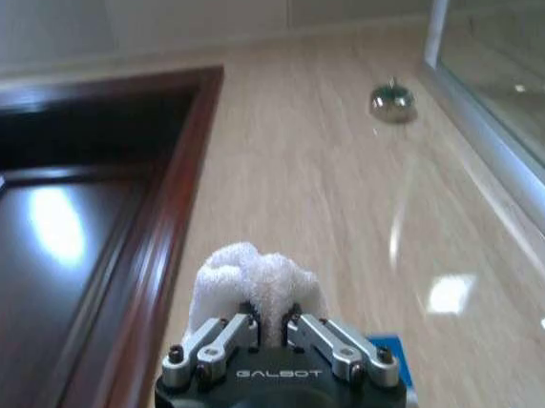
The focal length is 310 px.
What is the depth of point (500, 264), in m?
0.389
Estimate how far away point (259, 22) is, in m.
1.067
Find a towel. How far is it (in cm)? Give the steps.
Pixel: (250, 272)
Edge pixels: (192, 290), (323, 299)
Apparent size = sqrt((323 - 192)^2 + (299 - 290)^2) = 131 px
Physical size: about 8.7 cm
Depth = focal length * physical size / apparent size = 310 * 8.7 / 131 = 20.6 cm
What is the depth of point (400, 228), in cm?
45.3
